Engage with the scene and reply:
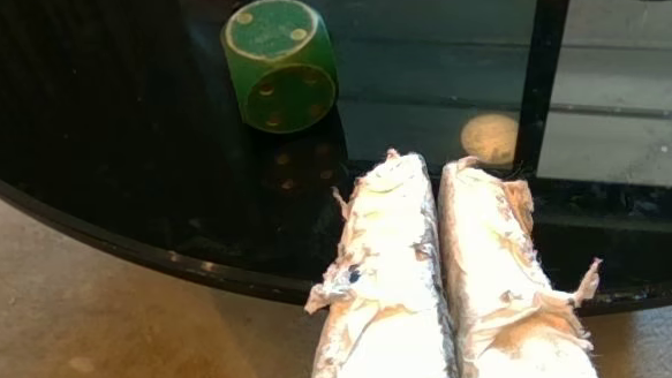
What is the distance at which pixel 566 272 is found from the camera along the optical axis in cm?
33.1

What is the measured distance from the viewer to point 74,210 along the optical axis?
1.232 ft

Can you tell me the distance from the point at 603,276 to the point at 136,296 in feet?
2.120

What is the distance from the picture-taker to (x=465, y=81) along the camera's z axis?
415 millimetres

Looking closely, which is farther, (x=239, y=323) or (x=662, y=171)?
(x=239, y=323)

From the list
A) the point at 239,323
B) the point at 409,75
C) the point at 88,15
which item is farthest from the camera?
the point at 239,323

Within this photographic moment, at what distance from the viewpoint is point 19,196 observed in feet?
1.288

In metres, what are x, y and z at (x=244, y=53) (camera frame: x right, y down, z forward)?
(-0.043, -0.064, 0.362)

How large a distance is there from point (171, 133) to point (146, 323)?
1.597 ft

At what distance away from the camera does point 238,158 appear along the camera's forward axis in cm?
39.0

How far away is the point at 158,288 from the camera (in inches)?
34.33

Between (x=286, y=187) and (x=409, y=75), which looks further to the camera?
(x=409, y=75)

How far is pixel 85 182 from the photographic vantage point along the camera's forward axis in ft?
1.267

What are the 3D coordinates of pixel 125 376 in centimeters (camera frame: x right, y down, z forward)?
(-22.9, 20.4, 80.4)

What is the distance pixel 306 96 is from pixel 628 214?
0.551ft

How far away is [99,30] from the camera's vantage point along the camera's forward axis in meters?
0.466

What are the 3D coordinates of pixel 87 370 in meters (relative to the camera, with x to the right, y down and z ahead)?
(-0.272, 0.200, 0.812)

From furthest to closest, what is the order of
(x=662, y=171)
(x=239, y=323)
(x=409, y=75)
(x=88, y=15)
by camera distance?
1. (x=239, y=323)
2. (x=88, y=15)
3. (x=409, y=75)
4. (x=662, y=171)

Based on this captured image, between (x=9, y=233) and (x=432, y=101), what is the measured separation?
70.9 cm

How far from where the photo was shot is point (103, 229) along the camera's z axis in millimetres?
364

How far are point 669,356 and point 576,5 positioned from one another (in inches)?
18.35

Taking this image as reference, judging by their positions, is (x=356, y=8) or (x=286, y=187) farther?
(x=356, y=8)

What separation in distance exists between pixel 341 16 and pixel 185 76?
0.101m
